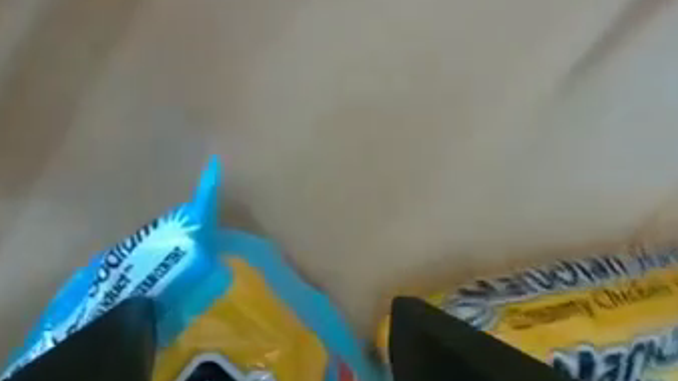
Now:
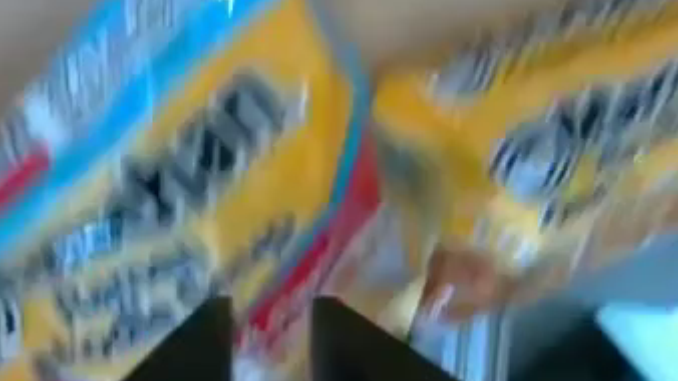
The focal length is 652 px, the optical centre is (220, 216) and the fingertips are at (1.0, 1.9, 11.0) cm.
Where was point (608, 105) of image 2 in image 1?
[596, 365]
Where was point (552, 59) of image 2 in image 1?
[544, 316]
